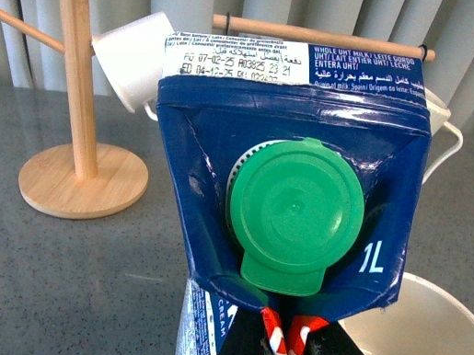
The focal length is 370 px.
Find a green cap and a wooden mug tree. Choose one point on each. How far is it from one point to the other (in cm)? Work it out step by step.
Green cap: pixel (295, 211), depth ≈ 7.7 cm
Wooden mug tree: pixel (80, 152), depth ≈ 36.2 cm
Gap across the image ≈ 17.2 cm
Depth gap = 36.2 - 7.7 = 28.5 cm
Distance = √(gap across the image² + depth gap²) = √(17.2² + 28.5²) = 33.3 cm
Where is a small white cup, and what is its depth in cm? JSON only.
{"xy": [129, 55], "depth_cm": 30.0}
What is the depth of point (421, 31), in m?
0.551
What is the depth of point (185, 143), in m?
0.083
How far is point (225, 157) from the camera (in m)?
0.085
